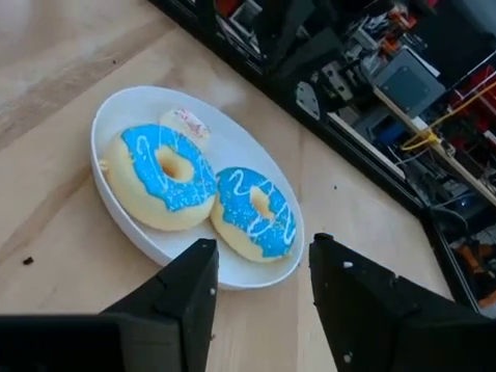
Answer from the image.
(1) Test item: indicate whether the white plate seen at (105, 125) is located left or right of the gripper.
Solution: left
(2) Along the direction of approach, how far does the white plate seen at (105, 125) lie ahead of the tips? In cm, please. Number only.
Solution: 14.1
